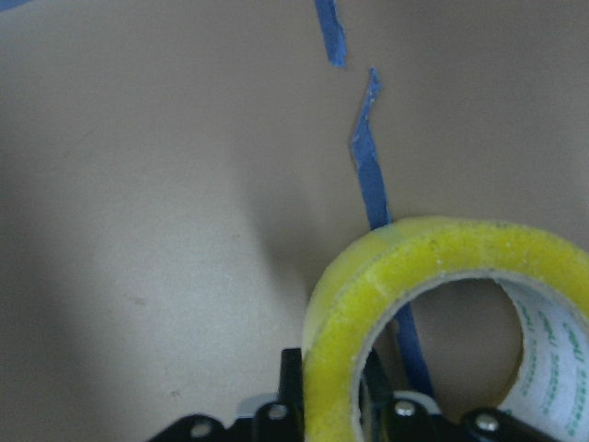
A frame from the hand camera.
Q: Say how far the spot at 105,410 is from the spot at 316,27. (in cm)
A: It's about 19.0 cm.
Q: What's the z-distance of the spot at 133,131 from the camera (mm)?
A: 176 mm from the camera.
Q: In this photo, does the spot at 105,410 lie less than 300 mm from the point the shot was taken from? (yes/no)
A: yes
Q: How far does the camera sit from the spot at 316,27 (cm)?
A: Roughly 17.0 cm.
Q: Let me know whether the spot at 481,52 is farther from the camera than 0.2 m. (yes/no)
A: no
